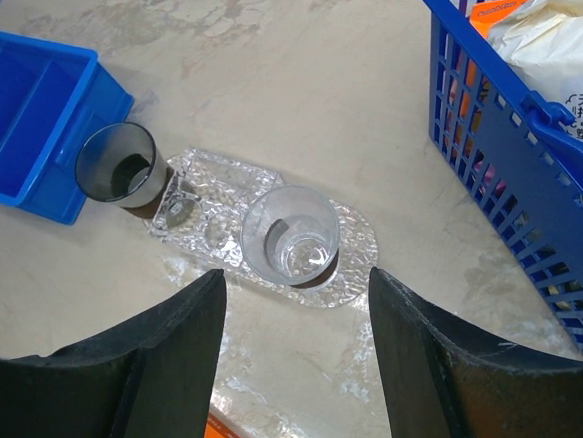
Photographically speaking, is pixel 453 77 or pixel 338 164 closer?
pixel 453 77

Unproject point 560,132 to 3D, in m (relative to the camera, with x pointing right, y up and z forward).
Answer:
(0.143, 0.046, 0.205)

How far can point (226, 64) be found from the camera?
525 millimetres

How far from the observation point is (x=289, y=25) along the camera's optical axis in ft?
1.726

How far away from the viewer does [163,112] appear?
0.519 m

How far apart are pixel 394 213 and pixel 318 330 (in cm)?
14.7

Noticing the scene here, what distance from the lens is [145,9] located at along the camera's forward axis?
1.920 ft

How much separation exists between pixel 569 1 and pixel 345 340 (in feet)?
1.029

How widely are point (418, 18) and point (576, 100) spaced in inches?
13.33

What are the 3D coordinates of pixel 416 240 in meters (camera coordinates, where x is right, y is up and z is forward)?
(0.131, -0.022, 0.406)

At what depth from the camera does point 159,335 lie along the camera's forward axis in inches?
3.28

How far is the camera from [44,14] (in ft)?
2.041

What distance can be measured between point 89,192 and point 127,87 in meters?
0.236

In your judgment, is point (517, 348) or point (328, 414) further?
point (328, 414)

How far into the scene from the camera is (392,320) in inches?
4.29

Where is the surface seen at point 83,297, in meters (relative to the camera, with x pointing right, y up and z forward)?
(-0.242, -0.091, 0.456)

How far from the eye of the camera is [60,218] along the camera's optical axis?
0.470 meters

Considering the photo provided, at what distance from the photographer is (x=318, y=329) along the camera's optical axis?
0.396 meters

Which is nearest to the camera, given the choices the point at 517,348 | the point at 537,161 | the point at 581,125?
the point at 517,348

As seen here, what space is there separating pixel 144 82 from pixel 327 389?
45.4 centimetres

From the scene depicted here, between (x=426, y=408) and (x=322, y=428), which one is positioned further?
(x=322, y=428)

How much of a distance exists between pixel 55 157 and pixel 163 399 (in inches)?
17.22

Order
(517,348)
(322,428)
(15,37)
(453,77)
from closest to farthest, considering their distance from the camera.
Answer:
(517,348) → (453,77) → (322,428) → (15,37)
